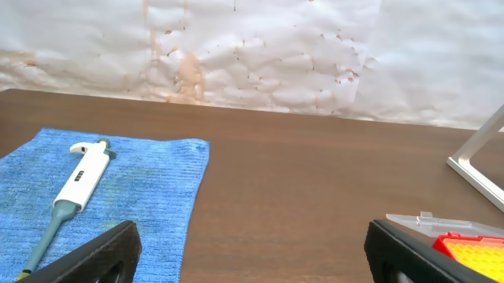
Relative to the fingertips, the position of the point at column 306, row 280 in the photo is lower.
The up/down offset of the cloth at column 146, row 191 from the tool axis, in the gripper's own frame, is 13.9 cm down.
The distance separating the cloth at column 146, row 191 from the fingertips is 28.4 cm.
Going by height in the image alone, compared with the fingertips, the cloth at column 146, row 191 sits higher.
